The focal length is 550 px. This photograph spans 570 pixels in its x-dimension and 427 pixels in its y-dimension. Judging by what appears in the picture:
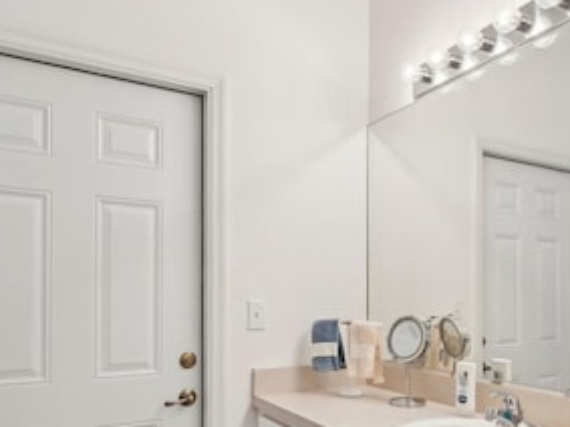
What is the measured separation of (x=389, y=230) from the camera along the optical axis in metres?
2.20

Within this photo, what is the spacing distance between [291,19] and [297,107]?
342 millimetres

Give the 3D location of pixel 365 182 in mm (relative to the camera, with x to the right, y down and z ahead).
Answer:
(352, -121, 2340)

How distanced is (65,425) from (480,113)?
171 cm

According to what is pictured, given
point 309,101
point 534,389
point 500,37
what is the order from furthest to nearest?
point 309,101, point 500,37, point 534,389

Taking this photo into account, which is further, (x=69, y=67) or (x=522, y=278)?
(x=69, y=67)

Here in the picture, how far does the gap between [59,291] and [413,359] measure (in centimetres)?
120

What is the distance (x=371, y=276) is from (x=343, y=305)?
0.56ft

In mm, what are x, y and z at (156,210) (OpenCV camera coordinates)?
(-435, 4, 2001)

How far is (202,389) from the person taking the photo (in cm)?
197

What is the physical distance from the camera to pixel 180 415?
193 centimetres

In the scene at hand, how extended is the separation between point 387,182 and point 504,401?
1.07m

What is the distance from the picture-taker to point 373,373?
77.2 inches

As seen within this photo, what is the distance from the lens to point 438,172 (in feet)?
6.62

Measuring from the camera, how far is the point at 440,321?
74.9 inches

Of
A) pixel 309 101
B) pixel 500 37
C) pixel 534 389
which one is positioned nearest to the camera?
pixel 534 389

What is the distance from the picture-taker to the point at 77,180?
6.24ft

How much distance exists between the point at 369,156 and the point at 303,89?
1.25 ft

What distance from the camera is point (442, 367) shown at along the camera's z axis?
6.17 ft

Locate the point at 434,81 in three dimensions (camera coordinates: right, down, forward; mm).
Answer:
(560, -474, 2063)

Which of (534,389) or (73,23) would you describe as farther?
(73,23)

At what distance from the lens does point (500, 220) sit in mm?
1749

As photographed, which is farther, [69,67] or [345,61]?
[345,61]
